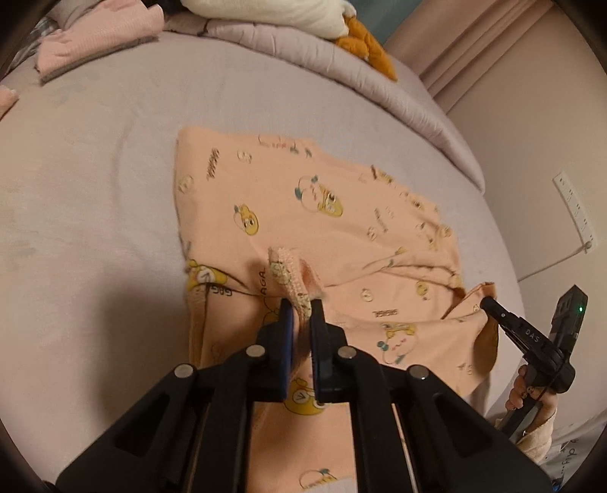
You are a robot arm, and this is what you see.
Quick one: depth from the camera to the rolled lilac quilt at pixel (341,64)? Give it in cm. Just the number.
40.8
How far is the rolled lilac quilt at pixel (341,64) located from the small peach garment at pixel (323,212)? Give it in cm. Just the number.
45.1
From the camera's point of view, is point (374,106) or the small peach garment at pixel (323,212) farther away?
point (374,106)
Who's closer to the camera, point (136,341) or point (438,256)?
point (136,341)
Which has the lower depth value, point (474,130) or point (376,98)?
point (376,98)
